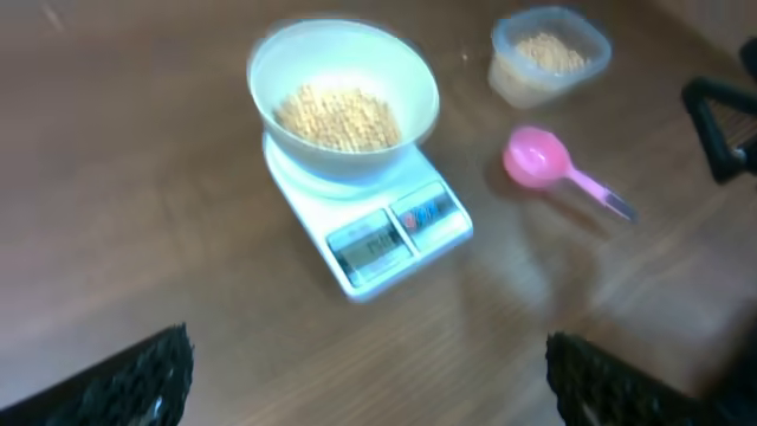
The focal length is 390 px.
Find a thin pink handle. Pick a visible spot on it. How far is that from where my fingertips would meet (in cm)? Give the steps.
Where the fingertips would meet: at (375, 350), depth ≈ 9.5 cm
Thin pink handle: at (589, 185), depth ≈ 42.5 cm
Forward = object depth - fingertip depth = 42.5 - 9.5 = 33.0 cm
Right of the fingertips ≈ 23.4 cm
Down from the fingertips ≈ -6.6 cm
Straight-line distance = sqrt(forward^2 + right^2 + down^2) = sqrt(33.0^2 + 23.4^2 + (-6.6)^2) = 41.0 cm
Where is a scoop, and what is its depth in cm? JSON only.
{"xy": [537, 161], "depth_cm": 45.8}
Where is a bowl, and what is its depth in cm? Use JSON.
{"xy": [329, 53], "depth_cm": 38.9}
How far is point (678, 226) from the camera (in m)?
0.464
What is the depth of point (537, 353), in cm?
35.0
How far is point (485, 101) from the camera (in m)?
0.512
